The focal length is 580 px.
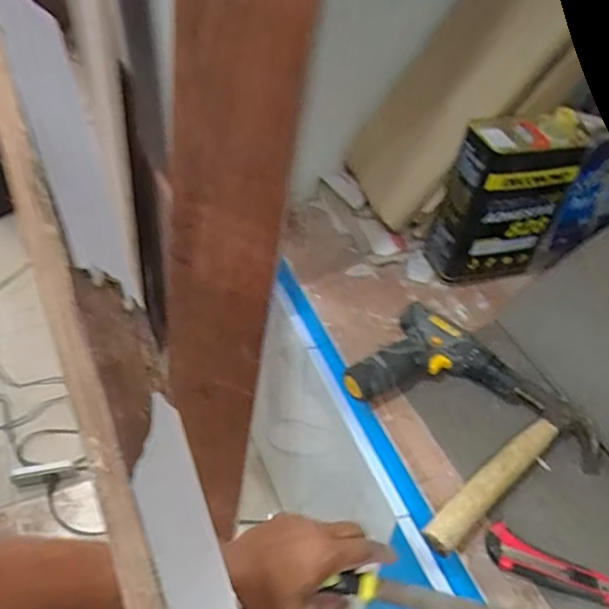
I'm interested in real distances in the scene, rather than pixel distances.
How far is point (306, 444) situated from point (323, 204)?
752 millimetres

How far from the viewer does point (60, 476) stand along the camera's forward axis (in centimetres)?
151.6

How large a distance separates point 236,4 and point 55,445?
1.343 metres

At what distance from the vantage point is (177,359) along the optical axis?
41.52 inches

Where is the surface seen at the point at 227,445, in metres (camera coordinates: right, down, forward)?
(-0.146, 0.267, 1.109)

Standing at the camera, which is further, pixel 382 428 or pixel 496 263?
pixel 496 263

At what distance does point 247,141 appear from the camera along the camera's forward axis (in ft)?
2.544

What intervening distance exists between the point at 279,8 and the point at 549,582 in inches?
28.11

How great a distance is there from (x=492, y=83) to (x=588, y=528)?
2.020 ft

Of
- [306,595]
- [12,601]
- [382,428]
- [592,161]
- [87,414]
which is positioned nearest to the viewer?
[87,414]

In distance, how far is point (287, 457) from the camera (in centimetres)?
158.0

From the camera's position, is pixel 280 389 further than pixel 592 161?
Yes

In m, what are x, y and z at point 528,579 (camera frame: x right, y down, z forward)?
(0.243, 0.298, 0.631)

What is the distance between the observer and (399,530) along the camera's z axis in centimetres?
74.9

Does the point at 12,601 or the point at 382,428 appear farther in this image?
the point at 382,428

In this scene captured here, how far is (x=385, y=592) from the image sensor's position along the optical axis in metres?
0.510

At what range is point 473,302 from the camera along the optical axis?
92.5 centimetres

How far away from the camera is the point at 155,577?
25.8 centimetres

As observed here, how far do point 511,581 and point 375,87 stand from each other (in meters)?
0.789

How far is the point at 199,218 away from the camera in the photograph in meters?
0.878

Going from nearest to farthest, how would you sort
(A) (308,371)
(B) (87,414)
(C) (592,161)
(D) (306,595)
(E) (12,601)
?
(B) (87,414) → (E) (12,601) → (D) (306,595) → (C) (592,161) → (A) (308,371)

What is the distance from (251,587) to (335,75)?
787 mm

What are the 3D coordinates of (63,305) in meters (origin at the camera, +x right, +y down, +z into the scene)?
(-0.115, 0.000, 0.278)
